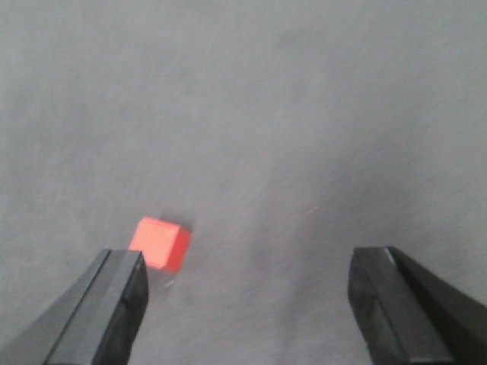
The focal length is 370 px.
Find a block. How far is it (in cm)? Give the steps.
Pixel: (163, 241)
Edge pixels: (133, 235), (185, 252)
Apparent size = sqrt((185 - 133)^2 + (252 - 235)^2) = 55 px
True size: about 4.7 cm
Depth = focal length * true size / apparent size = 370 * 4.7 / 55 = 31.6 cm
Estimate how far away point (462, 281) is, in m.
0.29
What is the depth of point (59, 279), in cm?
34.4
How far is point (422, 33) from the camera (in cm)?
38.0
